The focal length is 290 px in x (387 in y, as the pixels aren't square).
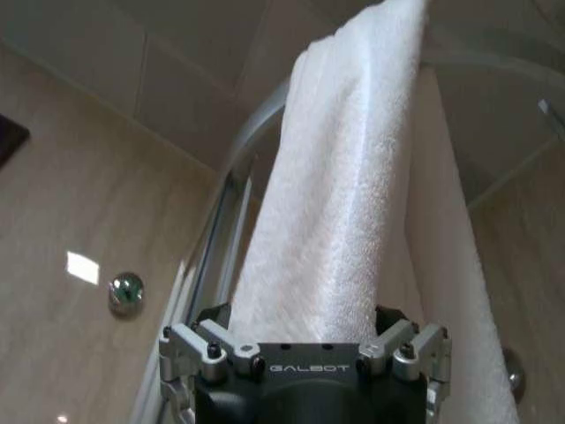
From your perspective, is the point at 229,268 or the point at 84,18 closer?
the point at 229,268

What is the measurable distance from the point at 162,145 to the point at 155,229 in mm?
283

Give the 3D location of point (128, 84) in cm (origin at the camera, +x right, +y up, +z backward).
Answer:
(-53.6, 34.1, -96.5)

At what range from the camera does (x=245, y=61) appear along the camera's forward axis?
86.8cm

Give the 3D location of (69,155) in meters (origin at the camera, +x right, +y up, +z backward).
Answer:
(-0.678, 0.146, -0.885)

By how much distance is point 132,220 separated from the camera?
90.1cm

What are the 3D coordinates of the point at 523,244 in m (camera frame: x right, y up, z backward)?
(0.724, -0.059, -0.869)

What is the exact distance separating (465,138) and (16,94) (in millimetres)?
1420

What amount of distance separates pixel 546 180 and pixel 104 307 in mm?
1307

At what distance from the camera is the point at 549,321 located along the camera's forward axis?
759mm

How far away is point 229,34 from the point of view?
82.8 cm

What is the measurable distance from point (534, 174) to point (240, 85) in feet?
3.13

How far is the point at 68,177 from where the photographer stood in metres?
0.86

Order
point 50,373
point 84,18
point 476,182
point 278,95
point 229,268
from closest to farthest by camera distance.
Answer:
point 229,268, point 278,95, point 50,373, point 84,18, point 476,182

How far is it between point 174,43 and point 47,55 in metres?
0.46

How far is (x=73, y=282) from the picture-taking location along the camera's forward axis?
0.75 meters

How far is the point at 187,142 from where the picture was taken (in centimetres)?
107.7

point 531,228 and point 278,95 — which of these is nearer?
point 278,95

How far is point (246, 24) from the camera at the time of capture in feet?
2.64

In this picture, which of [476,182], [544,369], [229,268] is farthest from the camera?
[476,182]

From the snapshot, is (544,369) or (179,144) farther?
(179,144)

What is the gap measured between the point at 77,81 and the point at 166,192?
420 millimetres

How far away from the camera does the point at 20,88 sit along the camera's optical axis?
35.38 inches
